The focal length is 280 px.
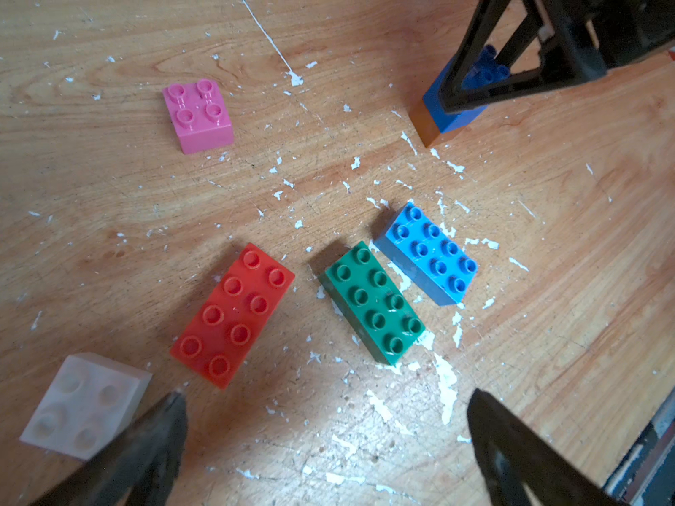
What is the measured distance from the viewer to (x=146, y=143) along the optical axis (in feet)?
0.55

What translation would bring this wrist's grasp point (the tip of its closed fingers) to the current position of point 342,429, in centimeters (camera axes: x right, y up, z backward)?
(0.8, -4.7, -7.0)

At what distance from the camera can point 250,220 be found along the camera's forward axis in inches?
6.98

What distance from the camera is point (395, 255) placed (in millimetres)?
195

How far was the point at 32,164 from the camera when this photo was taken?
0.14 meters

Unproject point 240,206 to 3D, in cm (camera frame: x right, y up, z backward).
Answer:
(-6.2, 2.8, -17.7)

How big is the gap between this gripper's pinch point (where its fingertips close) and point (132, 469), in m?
0.05

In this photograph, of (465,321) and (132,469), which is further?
(465,321)

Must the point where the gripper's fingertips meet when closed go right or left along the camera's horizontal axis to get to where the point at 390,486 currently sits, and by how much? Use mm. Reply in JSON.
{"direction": "right", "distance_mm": 35}

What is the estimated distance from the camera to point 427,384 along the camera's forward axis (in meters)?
0.19

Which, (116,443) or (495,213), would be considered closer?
(116,443)

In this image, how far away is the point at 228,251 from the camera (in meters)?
0.17

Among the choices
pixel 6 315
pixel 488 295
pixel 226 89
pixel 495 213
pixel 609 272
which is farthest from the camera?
pixel 609 272

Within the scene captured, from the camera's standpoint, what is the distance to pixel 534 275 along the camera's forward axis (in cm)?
24.0

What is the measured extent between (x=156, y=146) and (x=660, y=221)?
46.8 centimetres

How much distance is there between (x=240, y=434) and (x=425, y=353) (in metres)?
0.12

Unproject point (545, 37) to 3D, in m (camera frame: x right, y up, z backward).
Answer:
(0.101, 0.099, -0.141)

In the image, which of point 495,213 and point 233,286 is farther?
point 495,213

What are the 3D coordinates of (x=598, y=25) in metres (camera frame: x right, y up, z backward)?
(0.109, 0.089, -0.122)

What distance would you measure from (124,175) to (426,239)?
7.50 inches

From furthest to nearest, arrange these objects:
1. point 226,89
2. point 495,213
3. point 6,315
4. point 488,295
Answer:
point 495,213 → point 488,295 → point 226,89 → point 6,315

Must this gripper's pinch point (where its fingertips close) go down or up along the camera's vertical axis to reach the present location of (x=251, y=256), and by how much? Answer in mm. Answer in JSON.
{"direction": "up", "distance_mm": 46}

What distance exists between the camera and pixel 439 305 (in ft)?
0.67

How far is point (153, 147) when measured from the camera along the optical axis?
168mm

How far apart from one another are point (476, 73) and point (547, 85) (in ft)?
0.19

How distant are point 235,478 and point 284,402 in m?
0.04

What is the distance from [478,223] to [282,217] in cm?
15.7
